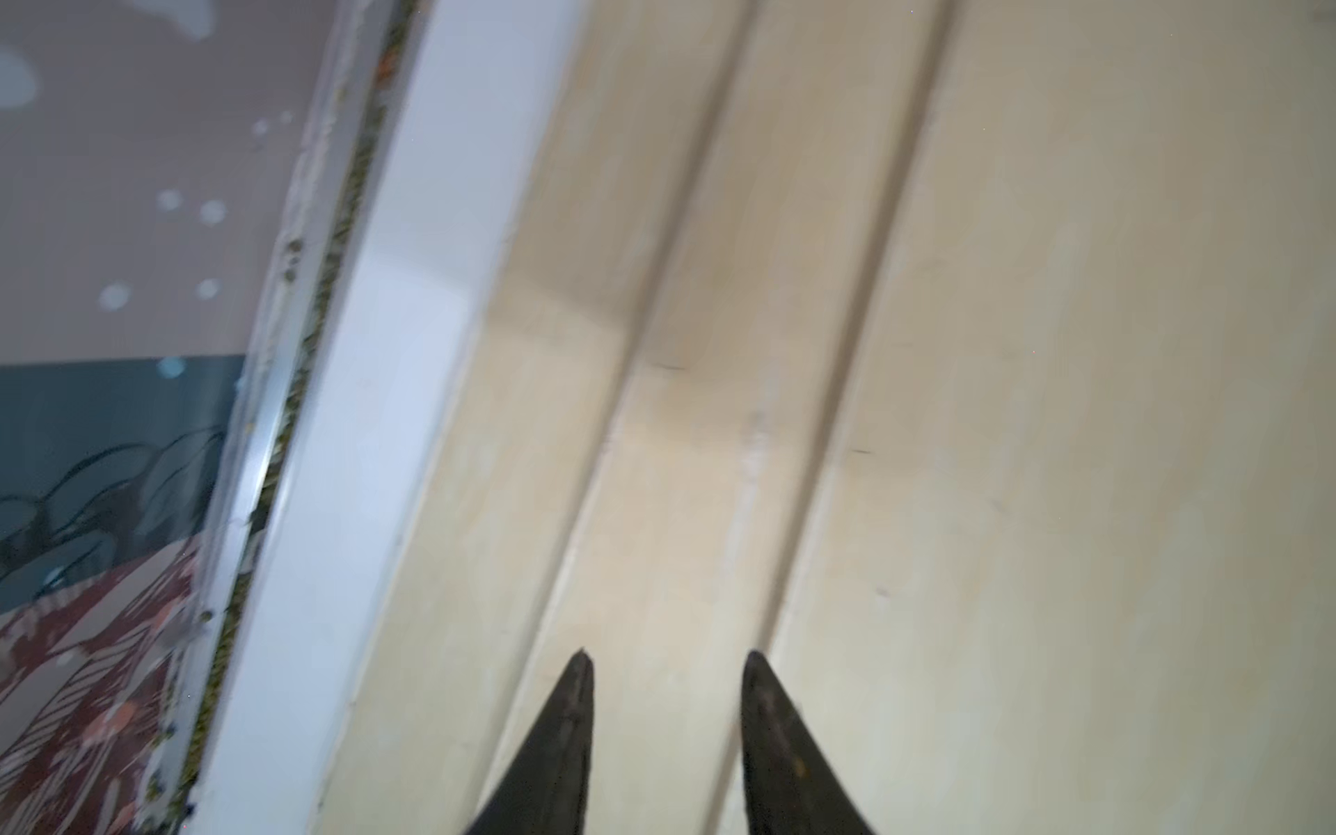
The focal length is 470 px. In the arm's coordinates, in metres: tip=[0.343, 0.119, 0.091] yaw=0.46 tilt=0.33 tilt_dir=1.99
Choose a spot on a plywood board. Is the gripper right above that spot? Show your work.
Plywood board: pixel (1055, 641)
Going straight down, the gripper lands at: (662, 530)
Offset right in the picture ≈ 0.141 m
Offset up in the picture ≈ -0.038 m
Picture right, in the arm's axes = (cos(yaw), sin(yaw)) = (cos(0.46), sin(0.46)) = (0.896, 0.444)
Picture up, in the arm's axes = (-sin(yaw), cos(yaw)) = (-0.444, 0.896)
Move = offset right × picture right + offset up × picture up = 0.141 × (0.896, 0.444) + (-0.038) × (-0.444, 0.896) = (0.143, 0.029) m
Goal = tip + move = (0.343, 0.119) + (0.143, 0.029) = (0.486, 0.148) m
Distance to move = √(0.143² + 0.029²) = 0.146 m
Lined up (within 0.02 m)? 0.146 ≥ 0.02, so no
